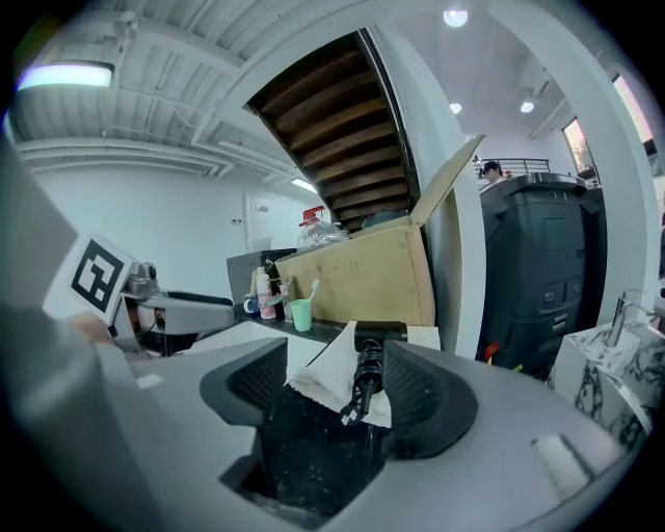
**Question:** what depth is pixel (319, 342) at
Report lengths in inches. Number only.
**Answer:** 16.6

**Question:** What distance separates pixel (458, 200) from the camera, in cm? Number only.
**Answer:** 44.7

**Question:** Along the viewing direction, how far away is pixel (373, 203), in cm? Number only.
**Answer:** 227.9

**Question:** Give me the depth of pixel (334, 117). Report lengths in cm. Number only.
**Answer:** 127.1

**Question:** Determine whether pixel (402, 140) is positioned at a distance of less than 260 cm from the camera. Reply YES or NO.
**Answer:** YES

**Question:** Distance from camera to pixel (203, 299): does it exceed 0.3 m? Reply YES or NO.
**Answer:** NO

